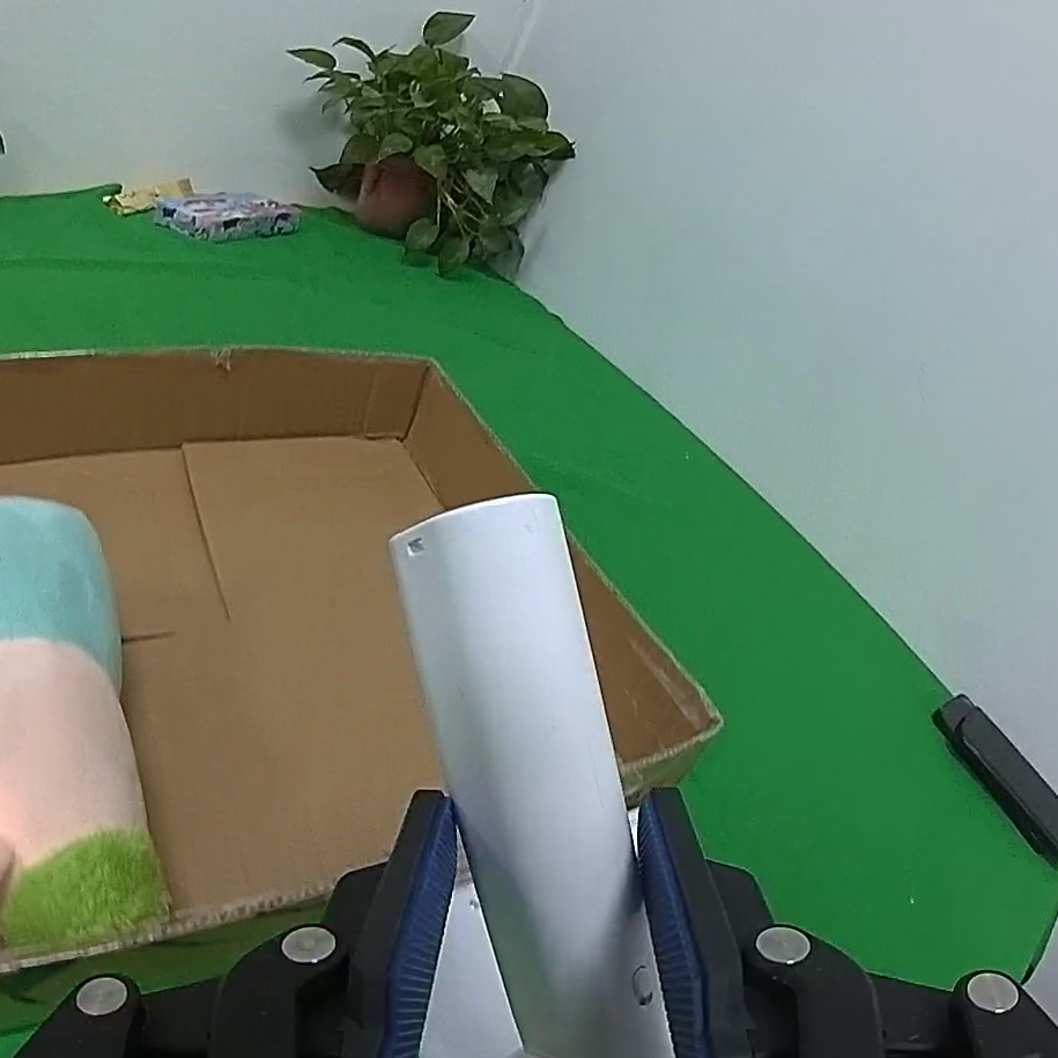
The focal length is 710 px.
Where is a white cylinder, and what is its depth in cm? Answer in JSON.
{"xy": [487, 575], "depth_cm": 11.0}
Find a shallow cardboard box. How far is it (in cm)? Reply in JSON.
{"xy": [243, 486], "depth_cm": 44.8}
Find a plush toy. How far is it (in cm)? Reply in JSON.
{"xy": [12, 820], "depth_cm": 16.6}
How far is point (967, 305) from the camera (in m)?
0.57
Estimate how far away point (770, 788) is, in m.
0.45
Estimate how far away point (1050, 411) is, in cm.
52.9
